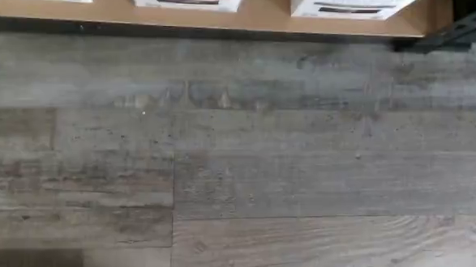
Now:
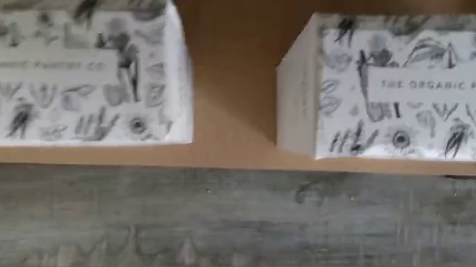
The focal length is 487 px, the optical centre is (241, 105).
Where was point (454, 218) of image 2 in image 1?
[402, 79]
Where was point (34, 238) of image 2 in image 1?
[119, 88]
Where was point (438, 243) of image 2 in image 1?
[391, 95]
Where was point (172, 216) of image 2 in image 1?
[214, 75]
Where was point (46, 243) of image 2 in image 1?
[128, 92]
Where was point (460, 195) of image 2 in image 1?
[406, 64]
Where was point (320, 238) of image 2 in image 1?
[314, 91]
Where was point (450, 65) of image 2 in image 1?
out of view
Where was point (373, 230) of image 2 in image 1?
[349, 87]
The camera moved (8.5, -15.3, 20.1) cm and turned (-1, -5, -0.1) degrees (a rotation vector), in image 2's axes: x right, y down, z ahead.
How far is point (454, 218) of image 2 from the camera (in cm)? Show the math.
In image 1: (402, 79)
Lens distortion: small
With the camera's turn undone = (402, 79) rotated by (1, 5, 0.1) degrees = (451, 70)
Parallax in y = 70 − 218 = -148 px
Pixels from centre = 70 − 105 = -35 px
Depth = (focal length × move down − pixels from centre × move ahead) ÷ parallax = (487 × (-15.3) − (-35) × 20.1) ÷ (-148) = (-7451.1 − (-703.5)) ÷ (-148) = -6747.6 ÷ (-148) = 45.6 cm
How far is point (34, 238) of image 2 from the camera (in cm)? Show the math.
In image 1: (119, 88)
Lens distortion: small
With the camera's turn undone = (119, 88) rotated by (1, 5, 0.1) degrees = (163, 80)
Parallax in y = 80 − 238 = -158 px
Pixels from centre = 80 − 105 = -25 px
Depth = (focal length × move down − pixels from centre × move ahead) ÷ parallax = (487 × (-15.3) − (-25) × 20.1) ÷ (-158) = (-7451.1 − (-502.5)) ÷ (-158) = -6948.6 ÷ (-158) = 44.0 cm
